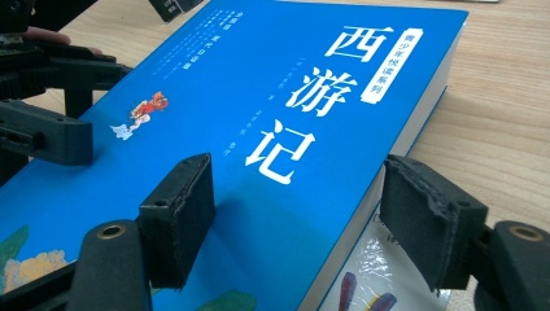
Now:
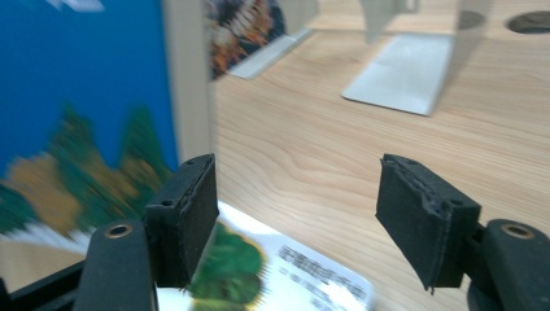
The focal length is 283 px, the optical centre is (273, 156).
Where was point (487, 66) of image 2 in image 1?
out of view
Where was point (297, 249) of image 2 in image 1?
hidden
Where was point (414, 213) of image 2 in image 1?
on the gripper
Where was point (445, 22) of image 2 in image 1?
out of view
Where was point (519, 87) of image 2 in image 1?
out of view
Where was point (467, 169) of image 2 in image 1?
out of view
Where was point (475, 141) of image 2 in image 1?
out of view
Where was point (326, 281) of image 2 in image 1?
hidden
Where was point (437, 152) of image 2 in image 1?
[520, 44]
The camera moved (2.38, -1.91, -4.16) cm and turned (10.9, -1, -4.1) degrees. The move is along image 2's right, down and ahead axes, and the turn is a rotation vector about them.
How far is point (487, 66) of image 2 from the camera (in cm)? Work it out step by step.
Match in image 1: out of view, so can't triangulate
Depth ≈ 24.9 cm
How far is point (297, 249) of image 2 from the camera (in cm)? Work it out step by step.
Match in image 1: hidden, so can't triangulate
Depth ≈ 16.7 cm
